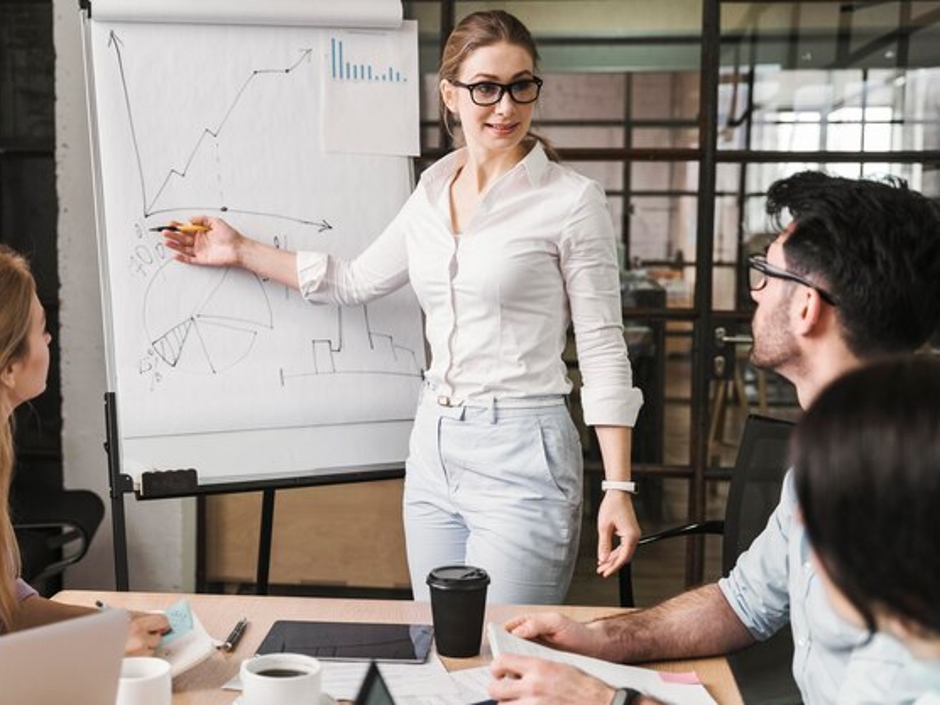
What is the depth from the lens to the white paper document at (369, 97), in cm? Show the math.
Edge pixels: (406, 20), (405, 157)
True size parallel to the image plane ≈ 27.7 cm
Size in the image = √((406 − 405)² + (157 − 20)²) = 137 px
Focal length ≈ 1120 px
Depth = focal length × true size ÷ size in the image = 1120 × 27.7 ÷ 137 = 226.5 cm
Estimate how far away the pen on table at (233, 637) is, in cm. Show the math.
Edge pixels: (247, 619), (223, 651)
True size parallel to the image plane ≈ 5.1 cm
Size in the image = √((247 − 223)² + (651 − 619)²) = 40 px
Depth = focal length × true size ÷ size in the image = 1120 × 5.1 ÷ 40 = 142.8 cm
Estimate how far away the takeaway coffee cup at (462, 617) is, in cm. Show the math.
Edge pixels: (458, 565), (458, 659)
True size parallel to the image plane ≈ 11.5 cm
Size in the image = 659 − 565 = 94 px
Depth = focal length × true size ÷ size in the image = 1120 × 11.5 ÷ 94 = 137.0 cm
